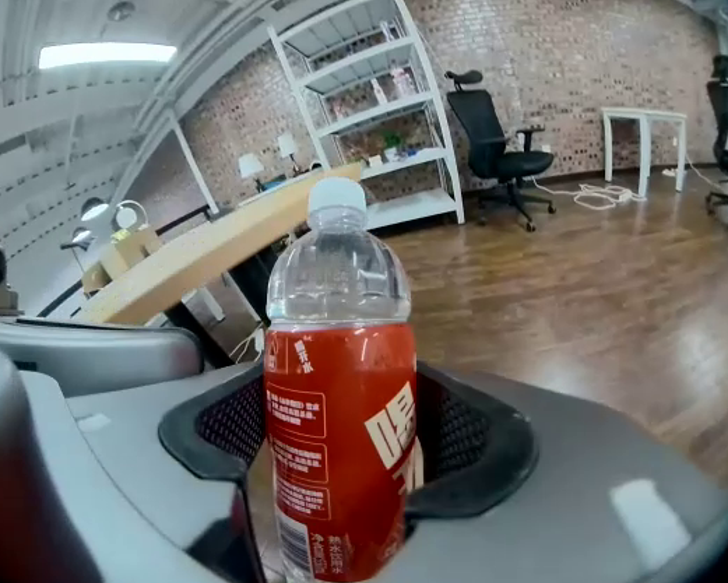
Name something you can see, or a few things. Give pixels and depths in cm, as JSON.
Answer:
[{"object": "bottle", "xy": [340, 425], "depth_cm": 6.8}]

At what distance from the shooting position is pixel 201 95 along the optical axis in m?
1.607

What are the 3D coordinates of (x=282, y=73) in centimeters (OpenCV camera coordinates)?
(-82.9, -232.6, 146.2)

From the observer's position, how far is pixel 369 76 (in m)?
1.398

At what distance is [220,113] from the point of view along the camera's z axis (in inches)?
70.13

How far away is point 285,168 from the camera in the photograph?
217.7 cm

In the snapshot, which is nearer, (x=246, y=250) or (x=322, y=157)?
(x=246, y=250)

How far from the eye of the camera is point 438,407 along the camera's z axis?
0.254ft

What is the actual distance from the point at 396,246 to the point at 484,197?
3.187ft

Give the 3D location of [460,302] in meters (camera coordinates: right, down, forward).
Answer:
(0.469, 0.061, 1.008)

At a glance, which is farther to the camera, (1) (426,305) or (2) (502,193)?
(2) (502,193)

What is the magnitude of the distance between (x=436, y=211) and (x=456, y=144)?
87.7 centimetres

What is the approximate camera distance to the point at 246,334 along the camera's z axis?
50.82 inches

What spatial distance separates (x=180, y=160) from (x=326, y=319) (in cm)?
417.1

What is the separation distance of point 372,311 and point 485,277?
1.208m

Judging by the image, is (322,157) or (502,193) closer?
(322,157)

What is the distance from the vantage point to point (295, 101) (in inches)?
65.46

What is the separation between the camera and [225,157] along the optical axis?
2.166m
